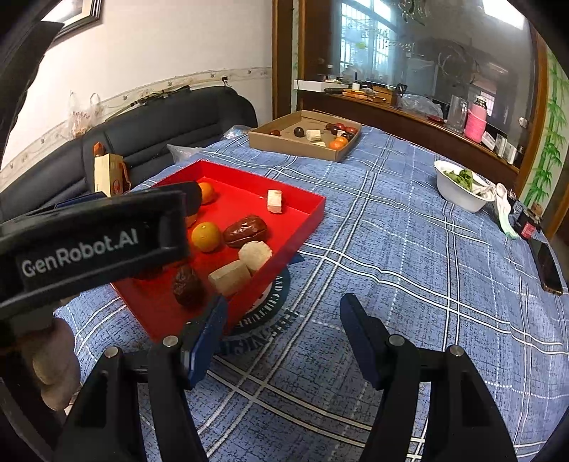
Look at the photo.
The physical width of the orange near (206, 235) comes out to three centimetres.
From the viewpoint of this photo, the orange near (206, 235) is twenty-two centimetres away.
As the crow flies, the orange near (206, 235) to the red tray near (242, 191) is twelve centimetres.
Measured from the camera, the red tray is thirty-two centimetres away.
